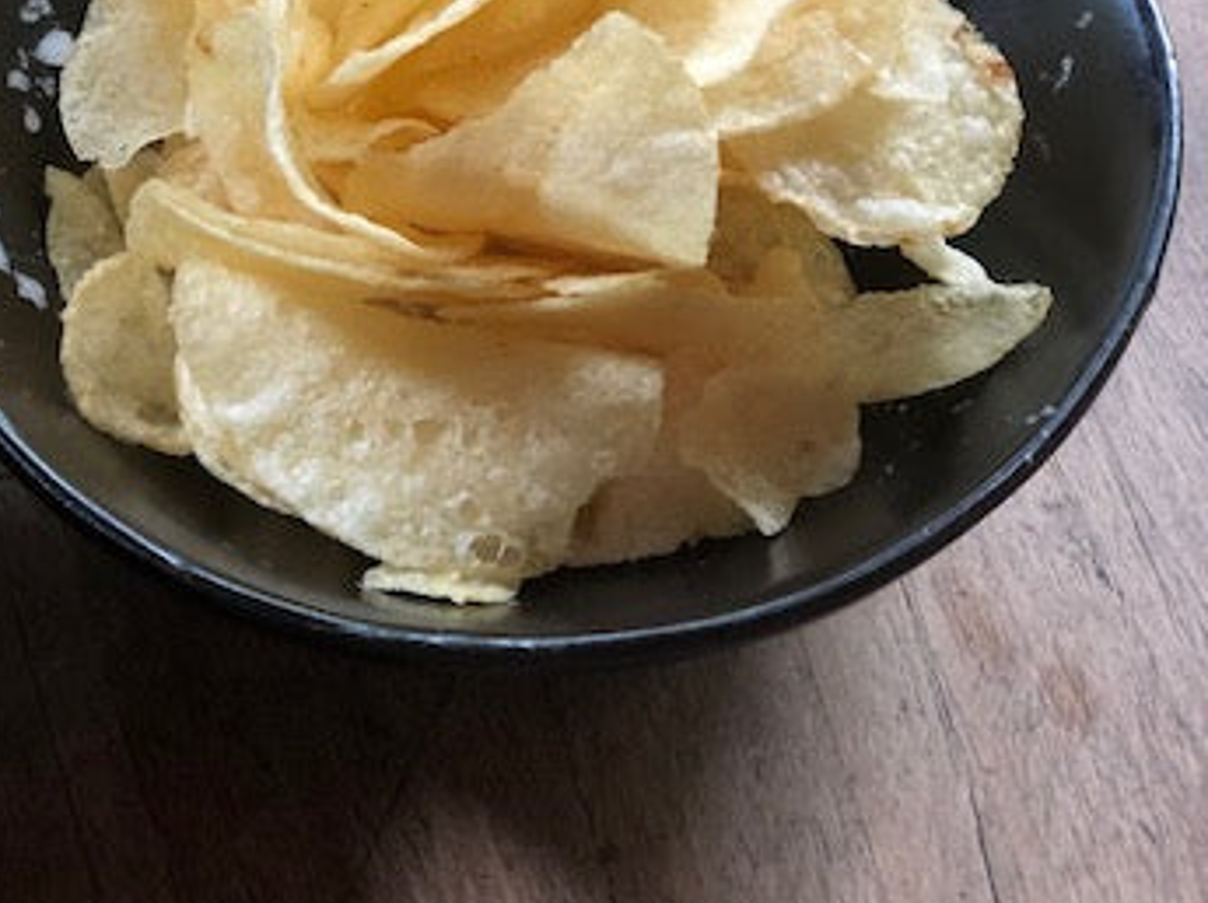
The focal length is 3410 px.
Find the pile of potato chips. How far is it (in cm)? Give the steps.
Position in the image: (519, 141)
Opposite edges: (64, 99), (1003, 183)
Span in pixels = √((1003 - 64)² + (183 - 99)²) = 943 px
Physical span ≈ 11.0 cm
Depth = focal length × physical span / span in pixels = 3410 × 11.0 / 943 = 39.8 cm
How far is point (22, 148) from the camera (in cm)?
42.3
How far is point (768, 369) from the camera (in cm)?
38.7
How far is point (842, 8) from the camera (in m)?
0.406
